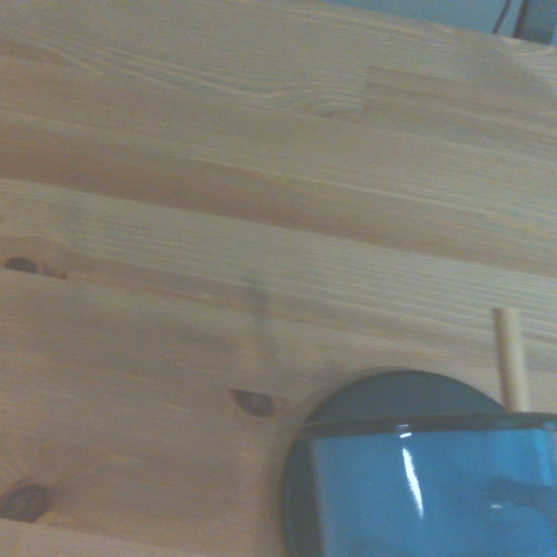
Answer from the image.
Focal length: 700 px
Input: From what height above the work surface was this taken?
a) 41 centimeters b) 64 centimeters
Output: a
